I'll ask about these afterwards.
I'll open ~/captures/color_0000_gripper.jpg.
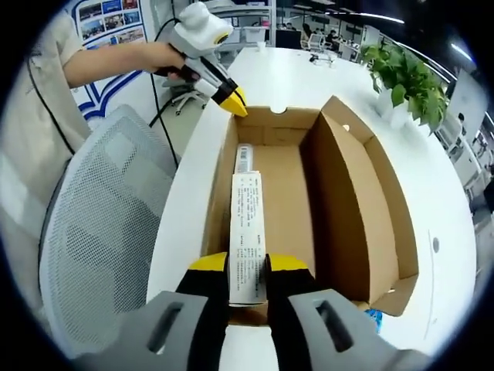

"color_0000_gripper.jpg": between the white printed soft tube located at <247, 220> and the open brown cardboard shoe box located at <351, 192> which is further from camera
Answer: The open brown cardboard shoe box.
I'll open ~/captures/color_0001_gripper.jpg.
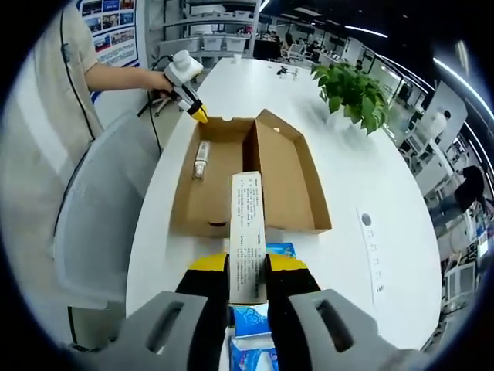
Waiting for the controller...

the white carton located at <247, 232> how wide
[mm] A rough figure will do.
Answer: About 28 millimetres.
